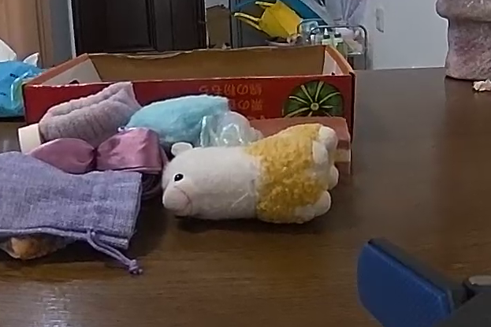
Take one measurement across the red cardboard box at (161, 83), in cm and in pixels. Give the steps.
Actual span ≈ 33.6 cm
Endpoints: (28, 81), (354, 88)
Span in the image = √((354 - 28)² + (88 - 81)²) = 326 px
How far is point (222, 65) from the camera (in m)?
0.768
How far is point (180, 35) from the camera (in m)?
5.176
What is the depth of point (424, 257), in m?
0.325
